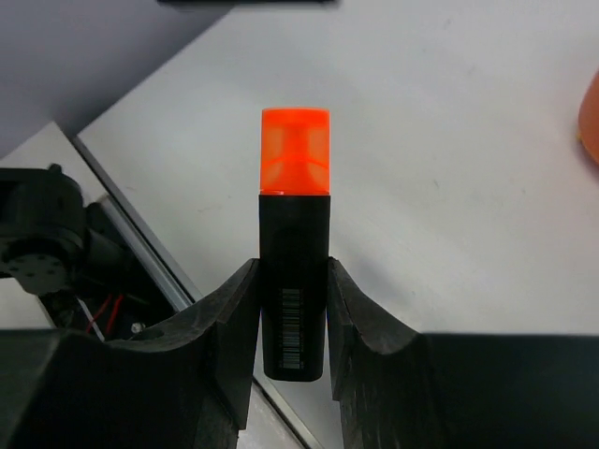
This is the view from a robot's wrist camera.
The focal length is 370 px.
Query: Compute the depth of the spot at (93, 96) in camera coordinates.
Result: Around 55.2 cm.
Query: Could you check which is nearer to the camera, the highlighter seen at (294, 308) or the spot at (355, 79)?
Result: The closer one is the highlighter seen at (294, 308).
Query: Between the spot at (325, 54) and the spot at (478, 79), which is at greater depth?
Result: It would be the spot at (325, 54).
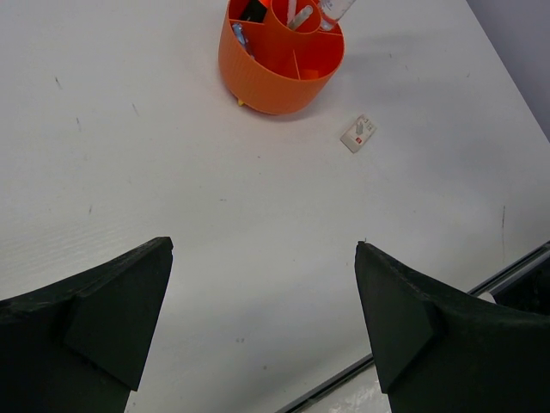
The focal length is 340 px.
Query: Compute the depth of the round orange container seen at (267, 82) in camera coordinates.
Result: Around 38.2 cm.
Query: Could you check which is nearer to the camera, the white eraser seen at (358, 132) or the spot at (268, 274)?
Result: The closer one is the spot at (268, 274).
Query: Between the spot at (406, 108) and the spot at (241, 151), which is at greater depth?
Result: It would be the spot at (406, 108).
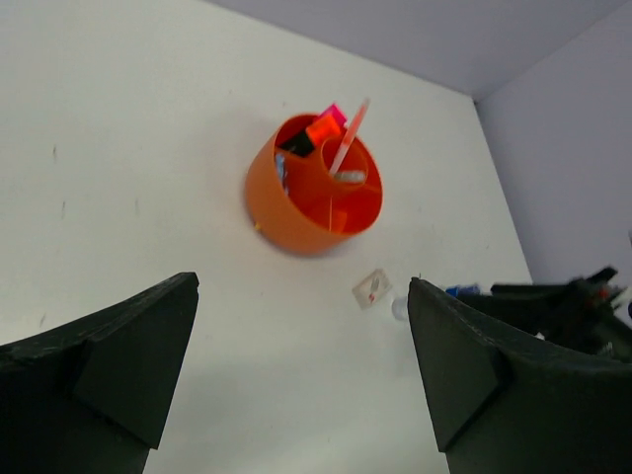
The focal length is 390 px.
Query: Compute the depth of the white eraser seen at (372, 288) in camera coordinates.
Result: Around 51.2 cm.
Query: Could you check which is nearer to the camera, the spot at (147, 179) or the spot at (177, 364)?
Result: The closer one is the spot at (177, 364).
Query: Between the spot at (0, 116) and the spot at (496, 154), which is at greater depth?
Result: It would be the spot at (496, 154).
